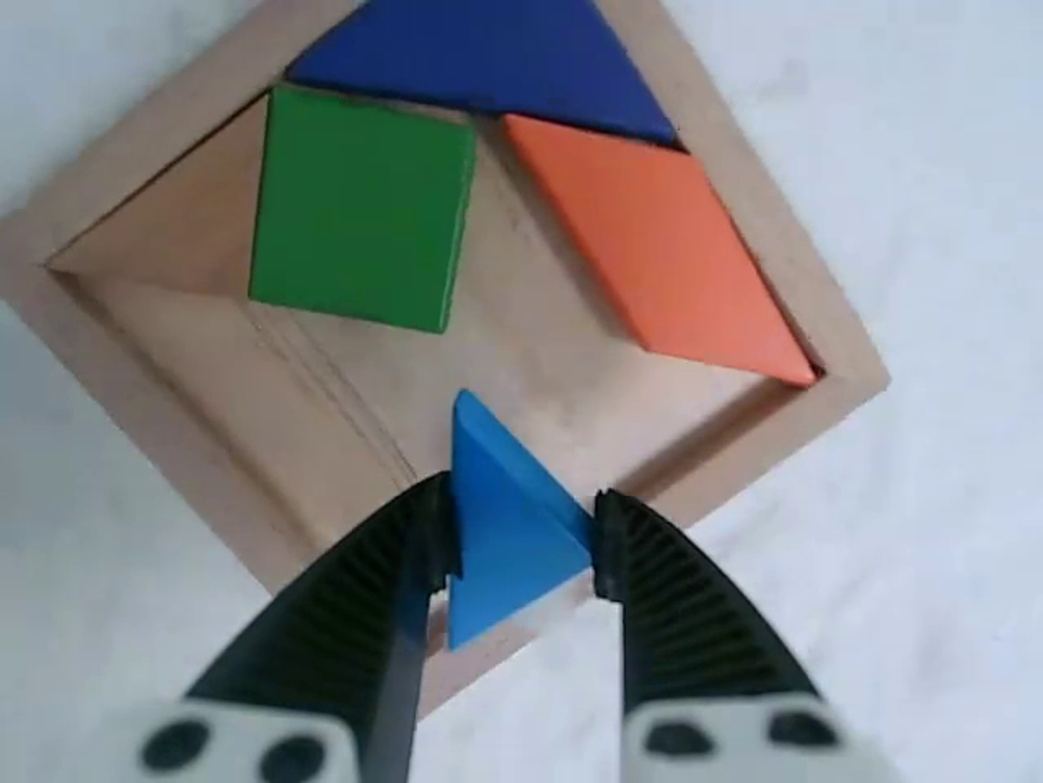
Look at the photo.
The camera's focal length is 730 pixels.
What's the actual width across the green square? The green square measures 33 mm across.
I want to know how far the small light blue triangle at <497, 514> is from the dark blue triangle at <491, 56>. Straight-line distance, the small light blue triangle at <497, 514> to the dark blue triangle at <491, 56>: 75 mm.
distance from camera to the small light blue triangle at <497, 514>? From where the picture was taken, the small light blue triangle at <497, 514> is about 122 mm away.
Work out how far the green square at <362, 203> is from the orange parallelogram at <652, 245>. The green square and the orange parallelogram sit about 50 mm from each other.
